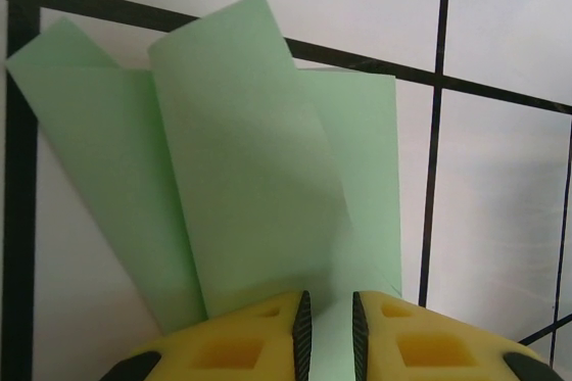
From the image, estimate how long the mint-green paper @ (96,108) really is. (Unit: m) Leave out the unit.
0.052

